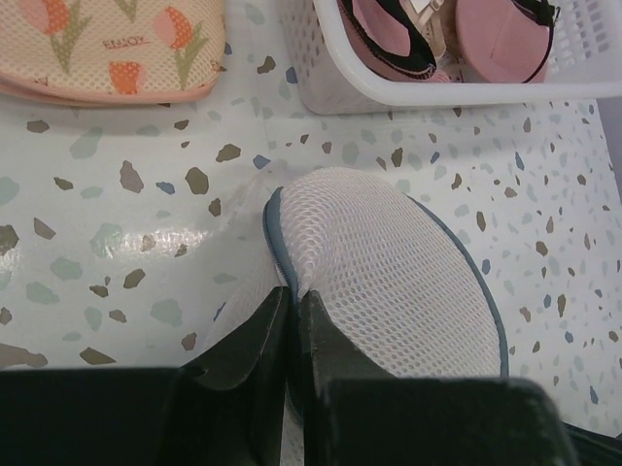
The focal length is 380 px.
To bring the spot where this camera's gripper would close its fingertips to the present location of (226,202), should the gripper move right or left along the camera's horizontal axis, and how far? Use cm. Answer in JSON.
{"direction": "left", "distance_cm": 5.4}

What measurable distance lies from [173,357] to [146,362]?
0.015 metres

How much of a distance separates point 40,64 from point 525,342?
444 millimetres

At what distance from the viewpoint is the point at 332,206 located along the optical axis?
18.3 cm

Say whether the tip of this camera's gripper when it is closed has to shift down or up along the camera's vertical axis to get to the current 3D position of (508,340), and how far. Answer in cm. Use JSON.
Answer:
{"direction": "down", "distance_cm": 7.8}

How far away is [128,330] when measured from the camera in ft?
0.723

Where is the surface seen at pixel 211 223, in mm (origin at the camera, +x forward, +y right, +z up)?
(252, -71, 8)

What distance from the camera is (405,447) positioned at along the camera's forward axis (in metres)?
0.030

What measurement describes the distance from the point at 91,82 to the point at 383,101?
0.154 meters

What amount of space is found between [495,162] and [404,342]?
29.9 cm

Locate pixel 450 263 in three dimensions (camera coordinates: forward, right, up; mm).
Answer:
(226, 80, -16)

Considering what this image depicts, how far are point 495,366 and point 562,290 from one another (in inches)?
10.96

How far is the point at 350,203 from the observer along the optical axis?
7.71 inches

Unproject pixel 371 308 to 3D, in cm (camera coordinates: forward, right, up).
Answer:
(17.3, 2.5, -3.3)

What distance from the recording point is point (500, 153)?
408mm

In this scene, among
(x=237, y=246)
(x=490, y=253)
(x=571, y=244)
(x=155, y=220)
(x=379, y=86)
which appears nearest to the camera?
(x=379, y=86)

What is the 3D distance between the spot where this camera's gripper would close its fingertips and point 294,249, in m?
0.019

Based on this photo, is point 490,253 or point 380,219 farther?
point 490,253

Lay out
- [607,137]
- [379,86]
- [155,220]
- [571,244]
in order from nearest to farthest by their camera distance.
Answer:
[379,86]
[155,220]
[571,244]
[607,137]

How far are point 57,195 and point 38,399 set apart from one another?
0.224 meters

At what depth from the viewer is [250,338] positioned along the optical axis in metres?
0.093

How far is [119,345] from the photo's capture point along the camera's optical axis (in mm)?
217

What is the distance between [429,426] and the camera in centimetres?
3.1

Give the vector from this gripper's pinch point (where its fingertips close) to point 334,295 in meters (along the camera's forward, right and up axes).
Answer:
(0.014, 0.016, -0.001)

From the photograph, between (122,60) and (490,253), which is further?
(490,253)

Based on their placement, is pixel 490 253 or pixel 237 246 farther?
pixel 490 253

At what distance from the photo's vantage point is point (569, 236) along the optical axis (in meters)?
0.446
